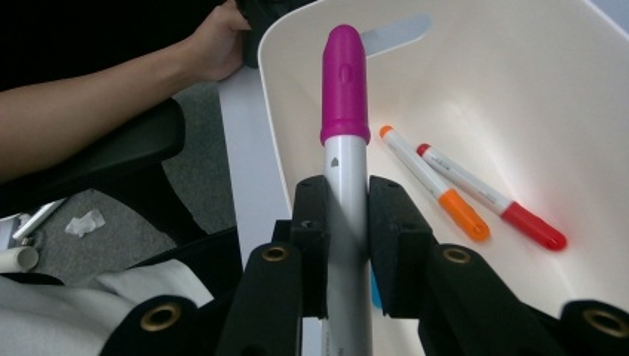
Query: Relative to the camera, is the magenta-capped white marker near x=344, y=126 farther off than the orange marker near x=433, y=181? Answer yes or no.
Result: no
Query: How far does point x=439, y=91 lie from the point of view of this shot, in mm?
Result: about 311mm
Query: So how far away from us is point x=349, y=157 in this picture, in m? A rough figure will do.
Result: about 0.11m
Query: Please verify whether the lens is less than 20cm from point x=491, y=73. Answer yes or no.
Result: no
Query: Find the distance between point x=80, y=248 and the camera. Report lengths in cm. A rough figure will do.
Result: about 116cm
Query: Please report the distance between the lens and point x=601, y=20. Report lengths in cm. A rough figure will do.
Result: about 17cm
